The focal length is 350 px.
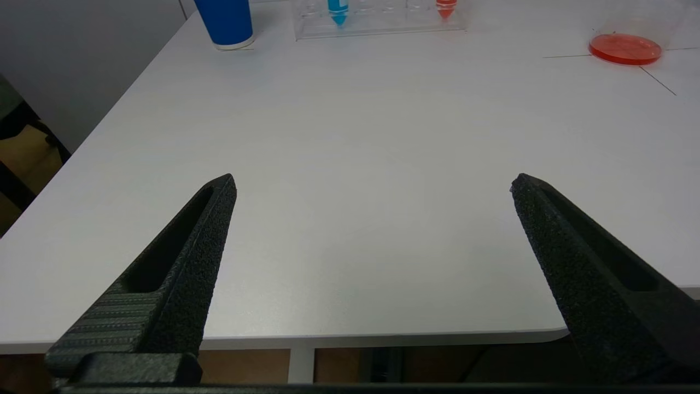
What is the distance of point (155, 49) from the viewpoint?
0.704 metres

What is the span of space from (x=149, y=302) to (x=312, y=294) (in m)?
0.159

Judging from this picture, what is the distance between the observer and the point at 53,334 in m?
0.218

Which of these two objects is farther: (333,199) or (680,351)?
(333,199)

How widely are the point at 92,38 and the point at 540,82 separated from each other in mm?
796

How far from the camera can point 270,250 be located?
251 millimetres

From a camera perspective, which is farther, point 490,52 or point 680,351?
point 490,52

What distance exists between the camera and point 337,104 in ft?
1.240

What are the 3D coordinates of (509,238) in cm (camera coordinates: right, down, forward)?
(11.3, 3.0, 24.4)

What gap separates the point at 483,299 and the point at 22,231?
0.352 meters

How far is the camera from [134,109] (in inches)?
15.85

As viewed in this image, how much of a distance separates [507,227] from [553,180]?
6.8 cm

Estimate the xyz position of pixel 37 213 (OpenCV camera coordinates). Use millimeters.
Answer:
(-261, 16, 295)

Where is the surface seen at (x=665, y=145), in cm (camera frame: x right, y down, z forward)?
(27.4, -4.2, 30.0)

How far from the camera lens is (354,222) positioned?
26.3 centimetres

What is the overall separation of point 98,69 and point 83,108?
0.442 ft

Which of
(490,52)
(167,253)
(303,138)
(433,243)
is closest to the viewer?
(167,253)

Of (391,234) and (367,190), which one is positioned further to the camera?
(367,190)

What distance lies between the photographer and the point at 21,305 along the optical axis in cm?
23.4

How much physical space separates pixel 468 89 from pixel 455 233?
200mm

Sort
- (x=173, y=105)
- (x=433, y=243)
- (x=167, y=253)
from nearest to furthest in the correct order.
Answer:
(x=167, y=253) < (x=433, y=243) < (x=173, y=105)

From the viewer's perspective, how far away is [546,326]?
0.199 m

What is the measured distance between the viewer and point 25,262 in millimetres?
259
